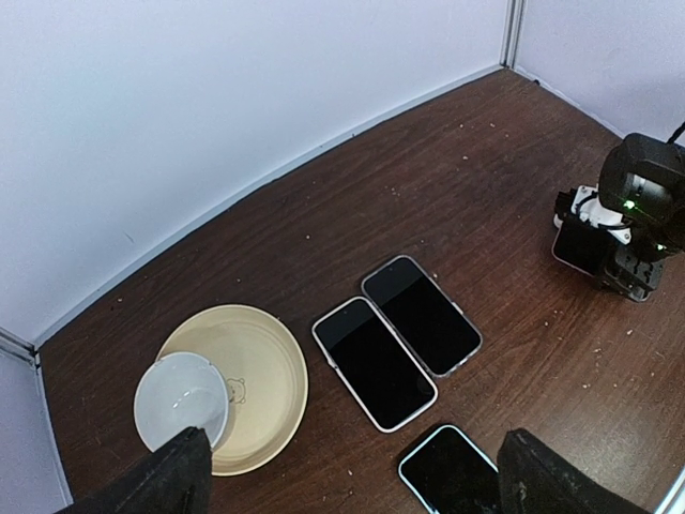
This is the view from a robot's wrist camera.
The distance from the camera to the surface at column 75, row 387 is 41 centimeters.
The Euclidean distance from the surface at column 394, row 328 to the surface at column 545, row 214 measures 28 centimeters.
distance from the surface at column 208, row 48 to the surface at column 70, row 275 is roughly 40 centimeters
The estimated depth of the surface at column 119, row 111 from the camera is 36 centimeters.
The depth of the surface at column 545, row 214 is 47 centimeters.
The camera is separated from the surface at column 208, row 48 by 38 centimeters.
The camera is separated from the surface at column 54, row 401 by 40 centimeters.
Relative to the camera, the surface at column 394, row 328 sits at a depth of 40 centimeters.
